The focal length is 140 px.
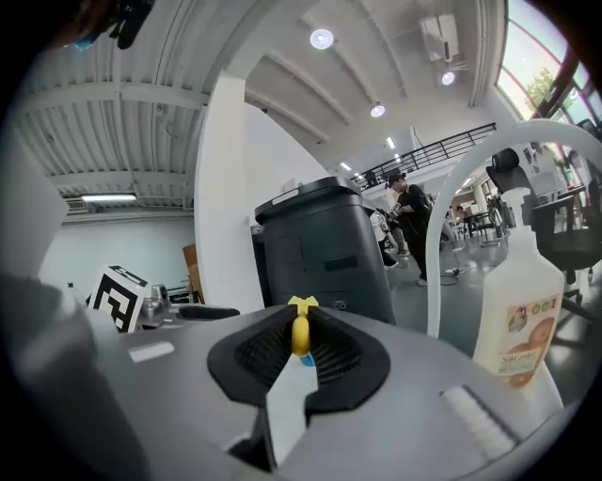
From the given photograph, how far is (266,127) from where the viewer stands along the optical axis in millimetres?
2188

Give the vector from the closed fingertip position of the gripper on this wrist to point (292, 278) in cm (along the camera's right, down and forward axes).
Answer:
(-4.2, 13.8, 49.1)

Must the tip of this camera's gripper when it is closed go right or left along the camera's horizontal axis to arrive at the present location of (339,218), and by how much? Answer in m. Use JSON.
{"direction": "right", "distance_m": 0.143}

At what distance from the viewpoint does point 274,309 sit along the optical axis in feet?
0.309

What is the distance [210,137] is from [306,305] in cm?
89.3

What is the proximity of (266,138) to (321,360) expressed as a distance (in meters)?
2.739

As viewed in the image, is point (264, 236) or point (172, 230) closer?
point (264, 236)

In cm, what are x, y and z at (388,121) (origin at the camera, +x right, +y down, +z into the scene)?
(303.0, -400.2, 377.8)

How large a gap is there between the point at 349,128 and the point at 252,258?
6080 millimetres

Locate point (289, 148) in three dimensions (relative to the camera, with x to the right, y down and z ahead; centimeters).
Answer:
(-27.1, -164.9, 248.8)

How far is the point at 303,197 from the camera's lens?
1.783ft

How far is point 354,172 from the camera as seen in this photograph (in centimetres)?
552.7

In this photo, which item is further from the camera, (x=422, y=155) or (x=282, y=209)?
(x=422, y=155)

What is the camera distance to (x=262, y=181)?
1880 mm

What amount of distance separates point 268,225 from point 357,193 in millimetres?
434

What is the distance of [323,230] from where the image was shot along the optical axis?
1.785ft

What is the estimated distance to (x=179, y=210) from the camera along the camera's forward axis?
278.9 centimetres

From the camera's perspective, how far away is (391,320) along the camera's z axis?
477mm

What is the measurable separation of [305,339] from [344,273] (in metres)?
0.442

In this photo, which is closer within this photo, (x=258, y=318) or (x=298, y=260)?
(x=258, y=318)

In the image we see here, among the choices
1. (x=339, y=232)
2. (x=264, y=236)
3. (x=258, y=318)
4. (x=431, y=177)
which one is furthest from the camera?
(x=431, y=177)

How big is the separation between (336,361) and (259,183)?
2.012 m

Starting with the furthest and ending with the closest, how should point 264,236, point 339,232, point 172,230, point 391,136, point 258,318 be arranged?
point 391,136
point 172,230
point 264,236
point 339,232
point 258,318

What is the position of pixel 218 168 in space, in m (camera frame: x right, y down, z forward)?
(-0.417, -0.325, 0.604)

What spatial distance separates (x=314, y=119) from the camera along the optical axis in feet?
14.060

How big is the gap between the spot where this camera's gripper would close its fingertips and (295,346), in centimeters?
3.4

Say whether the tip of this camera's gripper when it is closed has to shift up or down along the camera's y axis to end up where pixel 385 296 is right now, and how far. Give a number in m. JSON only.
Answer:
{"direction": "down", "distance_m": 0.191}
